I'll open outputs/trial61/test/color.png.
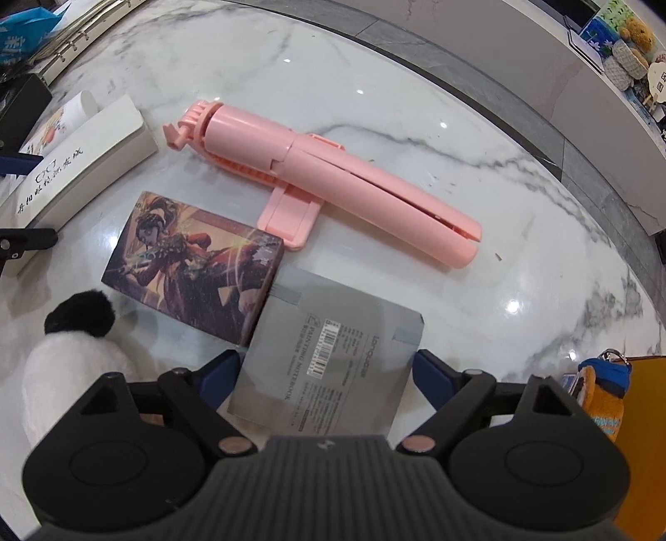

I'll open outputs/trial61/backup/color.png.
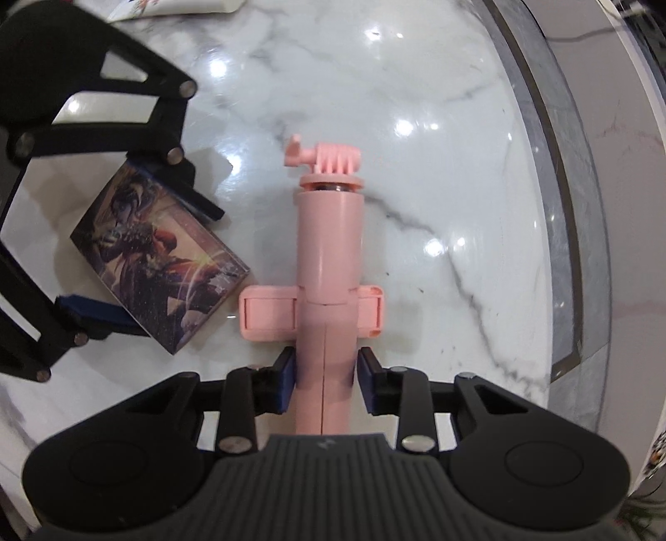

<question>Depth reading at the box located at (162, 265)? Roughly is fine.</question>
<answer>around 13 centimetres</answer>
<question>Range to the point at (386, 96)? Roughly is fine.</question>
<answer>around 17 centimetres</answer>
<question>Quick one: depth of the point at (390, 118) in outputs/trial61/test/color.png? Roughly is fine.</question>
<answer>around 21 centimetres</answer>
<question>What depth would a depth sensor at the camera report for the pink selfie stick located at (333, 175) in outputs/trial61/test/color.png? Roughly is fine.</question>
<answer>around 15 centimetres</answer>
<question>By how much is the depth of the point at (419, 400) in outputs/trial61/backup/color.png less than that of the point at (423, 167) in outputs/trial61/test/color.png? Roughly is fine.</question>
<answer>13 centimetres</answer>
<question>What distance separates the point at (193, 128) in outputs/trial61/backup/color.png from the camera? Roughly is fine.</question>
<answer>around 15 centimetres</answer>
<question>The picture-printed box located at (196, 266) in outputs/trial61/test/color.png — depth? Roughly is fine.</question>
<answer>around 14 centimetres</answer>
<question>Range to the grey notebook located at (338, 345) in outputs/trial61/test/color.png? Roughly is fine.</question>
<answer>around 13 centimetres</answer>
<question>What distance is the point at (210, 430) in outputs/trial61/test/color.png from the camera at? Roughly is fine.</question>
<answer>around 6 centimetres</answer>
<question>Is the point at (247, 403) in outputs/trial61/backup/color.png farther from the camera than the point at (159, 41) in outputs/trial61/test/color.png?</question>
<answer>no</answer>
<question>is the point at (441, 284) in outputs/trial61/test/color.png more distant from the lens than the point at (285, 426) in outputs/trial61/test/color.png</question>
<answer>yes</answer>
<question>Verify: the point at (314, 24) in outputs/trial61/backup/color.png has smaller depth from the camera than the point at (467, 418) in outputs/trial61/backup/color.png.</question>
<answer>no</answer>
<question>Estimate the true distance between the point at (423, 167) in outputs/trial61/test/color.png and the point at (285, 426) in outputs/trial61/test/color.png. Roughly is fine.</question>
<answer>around 18 centimetres</answer>
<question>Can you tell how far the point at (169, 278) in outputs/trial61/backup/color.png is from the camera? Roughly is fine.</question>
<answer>around 13 centimetres</answer>
